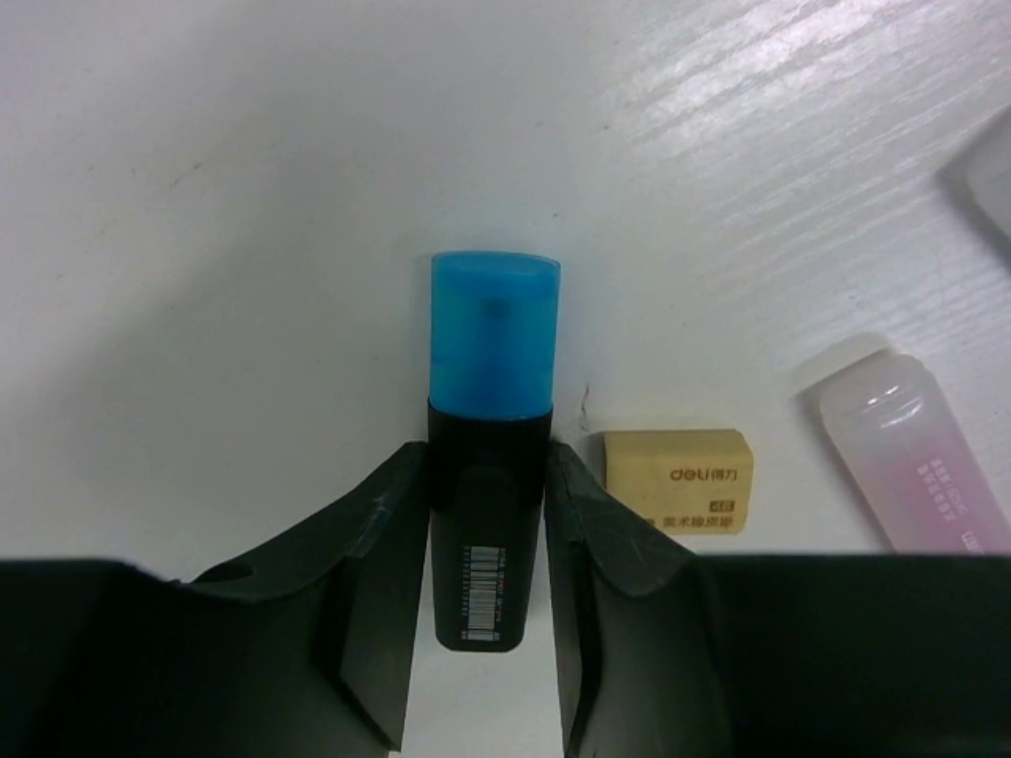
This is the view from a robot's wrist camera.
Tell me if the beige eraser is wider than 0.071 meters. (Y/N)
N
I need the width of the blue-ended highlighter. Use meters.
Approx. 0.025 meters
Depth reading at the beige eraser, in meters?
Approx. 0.139 meters
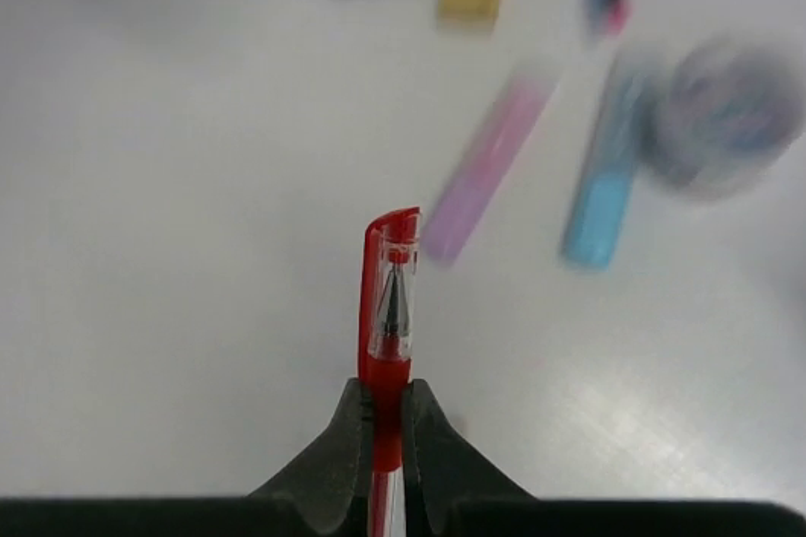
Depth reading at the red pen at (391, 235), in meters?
Approx. 0.129 meters
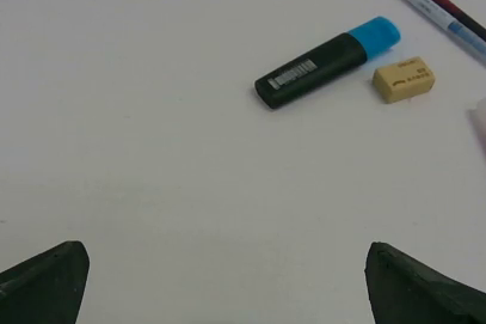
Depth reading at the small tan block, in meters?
Approx. 0.290 meters
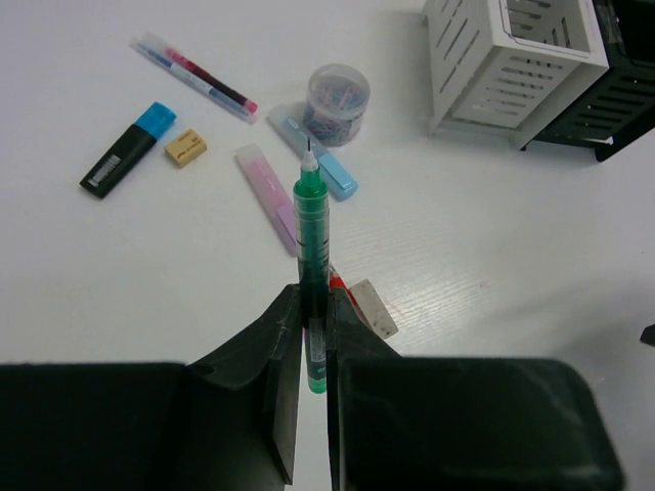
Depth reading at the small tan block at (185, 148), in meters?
Approx. 0.367 meters
